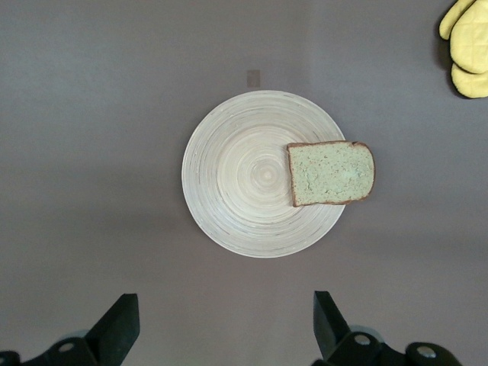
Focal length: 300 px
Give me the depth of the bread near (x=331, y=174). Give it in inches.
Measured from the camera, the bread near (x=331, y=174) is 20 in away.
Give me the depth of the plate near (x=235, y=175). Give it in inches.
Measured from the camera, the plate near (x=235, y=175) is 22 in away.
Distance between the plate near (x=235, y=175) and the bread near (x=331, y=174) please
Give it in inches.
The straight-line distance between the plate near (x=235, y=175) and the bread near (x=331, y=174) is 7 in.
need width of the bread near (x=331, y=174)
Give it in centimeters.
In reality, the bread near (x=331, y=174) is 14 cm wide.
